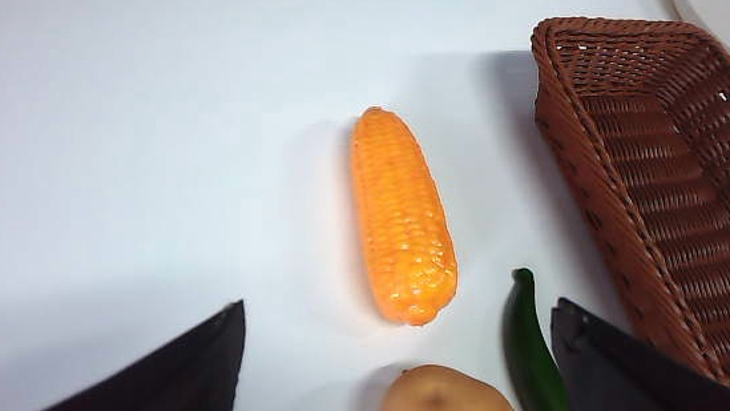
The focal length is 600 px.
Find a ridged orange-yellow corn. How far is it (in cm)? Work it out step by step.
Pixel: (411, 265)
Endpoints: (359, 223), (442, 207)
Apparent span = sqrt((442 - 359)^2 + (223 - 207)^2) = 85 px
Real span: about 4.7 cm
Distance from the camera = focal length * real span / apparent span = 600 * 4.7 / 85 = 33.2 cm
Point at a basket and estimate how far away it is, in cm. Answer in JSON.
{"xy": [696, 194], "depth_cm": 43.8}
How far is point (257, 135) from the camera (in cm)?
37.3
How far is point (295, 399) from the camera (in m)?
0.30
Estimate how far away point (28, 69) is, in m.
0.34
